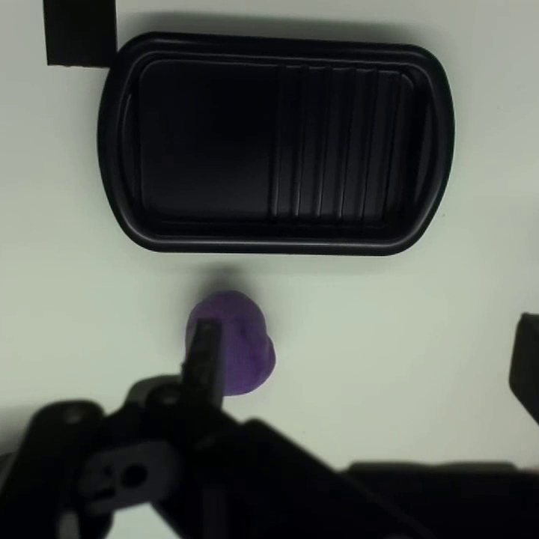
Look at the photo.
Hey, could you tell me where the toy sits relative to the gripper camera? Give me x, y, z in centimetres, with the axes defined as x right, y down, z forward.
(-1.0, 5.7, 40.0)
